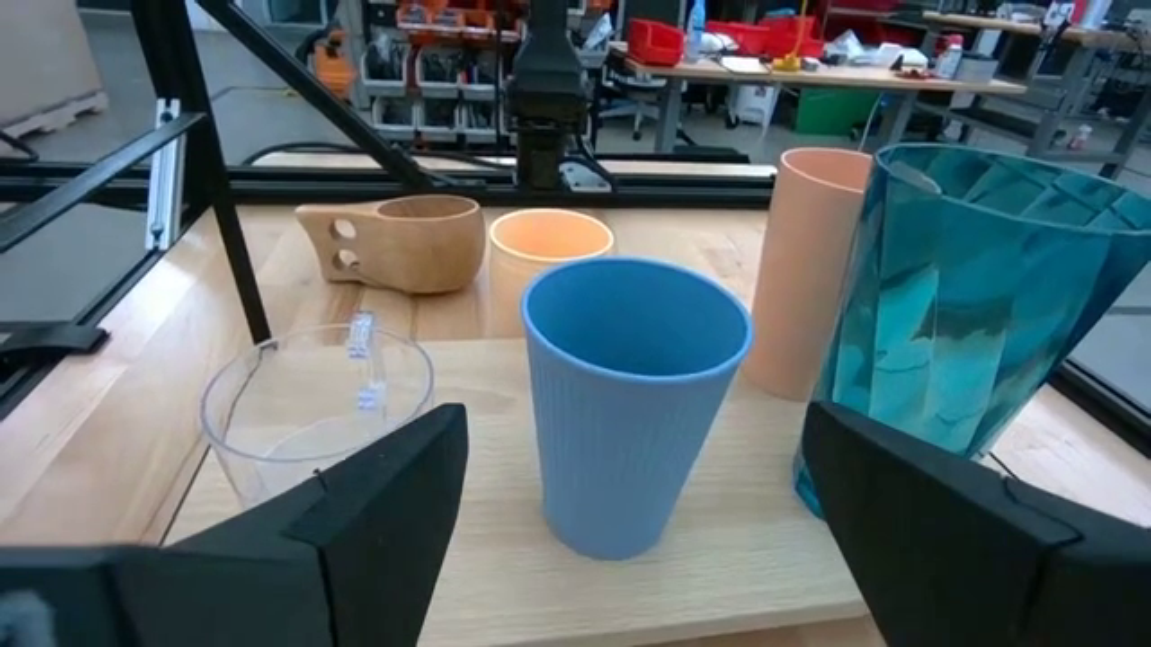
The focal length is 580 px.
Counting pixel columns from the left edge, does the tan mug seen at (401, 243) sit in a lower-numbered column than the teal tumbler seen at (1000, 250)?
Options: no | yes
yes
From the camera's view, the space between the tan mug and the teal tumbler lies on which side of the teal tumbler, left or right?
Options: right | left
left
Someone ordered these by distance from the lens, farthest first: the tan mug, then the blue cup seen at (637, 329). Is that wrong or correct?
Options: correct | wrong
correct
